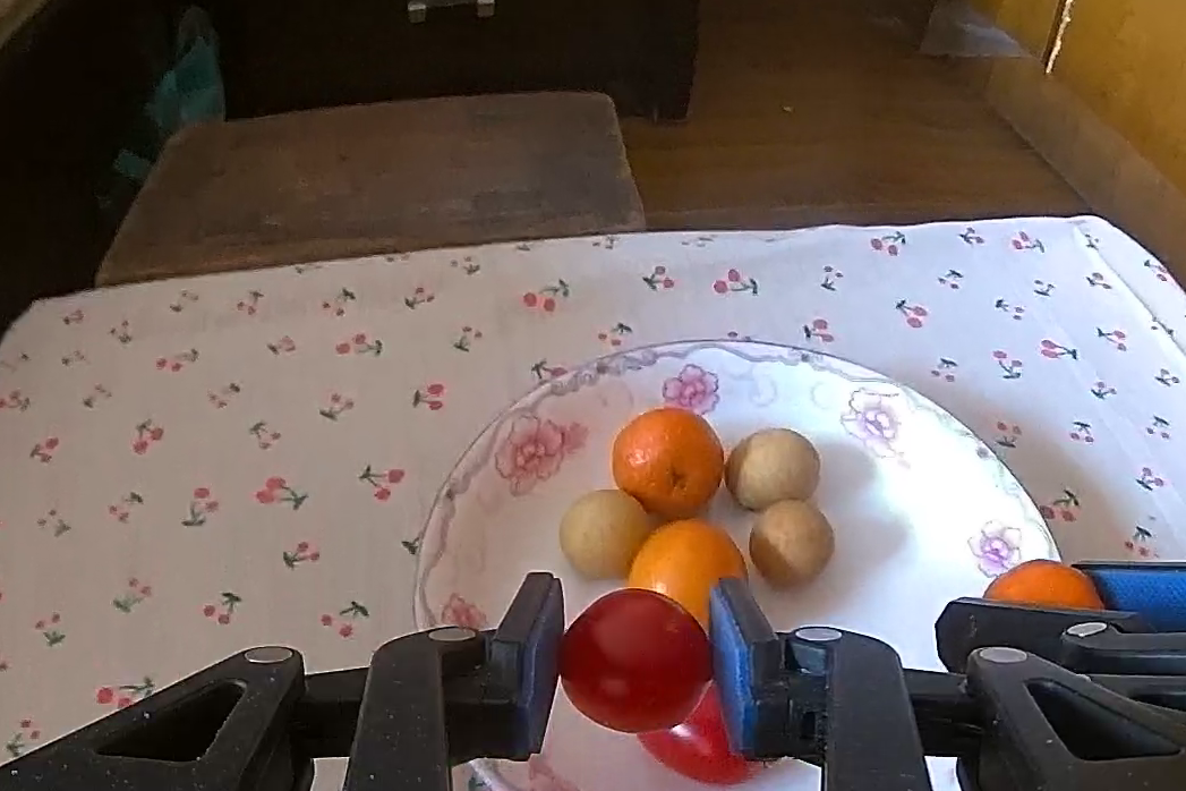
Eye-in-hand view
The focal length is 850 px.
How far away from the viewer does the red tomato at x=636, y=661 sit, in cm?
13.5 cm

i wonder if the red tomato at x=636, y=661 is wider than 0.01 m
Yes

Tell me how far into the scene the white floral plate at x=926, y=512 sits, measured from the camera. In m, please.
0.266 m

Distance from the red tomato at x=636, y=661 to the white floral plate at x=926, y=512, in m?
0.161 m

